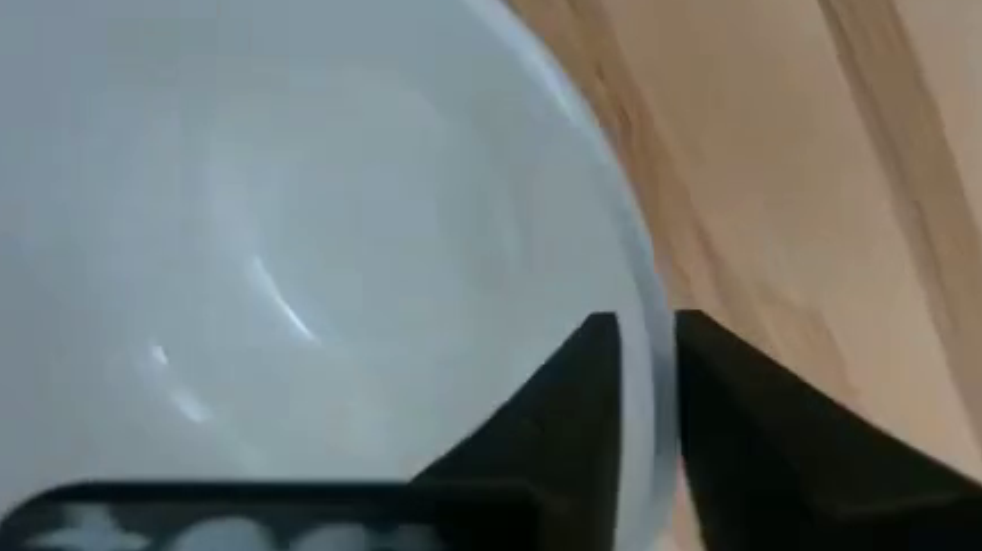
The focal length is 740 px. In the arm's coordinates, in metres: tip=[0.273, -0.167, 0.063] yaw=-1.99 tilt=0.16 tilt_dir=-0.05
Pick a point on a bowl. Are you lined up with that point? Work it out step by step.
Bowl: at (249, 219)
Going straight down, the gripper lands at: (645, 238)
Offset right in the image ≈ -0.090 m
Offset up in the image ≈ 0.007 m
Image right, in the arm's axes = (cos(yaw), sin(yaw)) = (cos(-1.99), sin(-1.99)) = (-0.407, -0.913)
Image up, in the arm's axes = (-sin(yaw), cos(yaw)) = (0.913, -0.407)
Move = offset right × image right + offset up × image up = -0.090 × (-0.407, -0.913) + 0.007 × (0.913, -0.407) = (0.043, 0.079) m
Target = tip + move = (0.273, -0.167) + (0.043, 0.079) = (0.316, -0.088) m
Distance to move = √(0.043² + 0.079²) = 0.090 m
Lined up (within 0.02 m)? 0.090 ≥ 0.02, so no
